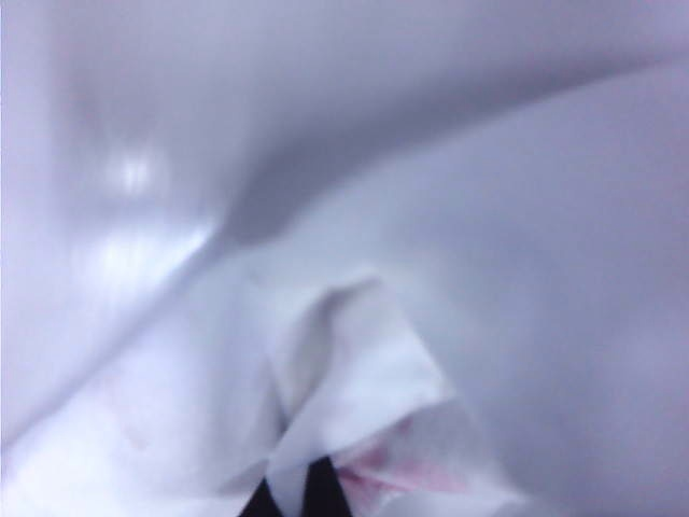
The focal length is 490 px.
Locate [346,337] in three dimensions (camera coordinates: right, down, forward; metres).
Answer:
(-0.001, 0.017, 0.102)

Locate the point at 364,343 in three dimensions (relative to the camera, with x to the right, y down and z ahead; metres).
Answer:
(0.003, 0.018, 0.102)

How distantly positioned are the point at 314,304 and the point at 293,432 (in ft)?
0.08

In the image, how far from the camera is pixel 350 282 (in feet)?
0.33

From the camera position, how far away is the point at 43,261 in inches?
3.86

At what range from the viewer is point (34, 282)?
3.92 inches

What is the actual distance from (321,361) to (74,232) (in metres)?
0.06

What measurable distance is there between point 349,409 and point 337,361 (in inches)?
0.40

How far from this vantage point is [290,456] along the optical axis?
0.09 meters

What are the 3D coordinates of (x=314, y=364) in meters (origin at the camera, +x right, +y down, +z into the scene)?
(-0.007, 0.023, 0.102)

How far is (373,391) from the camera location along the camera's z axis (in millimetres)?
102

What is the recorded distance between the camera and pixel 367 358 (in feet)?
0.33

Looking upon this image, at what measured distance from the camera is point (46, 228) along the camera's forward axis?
0.10m

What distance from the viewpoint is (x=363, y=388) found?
0.333ft

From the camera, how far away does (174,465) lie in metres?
0.11
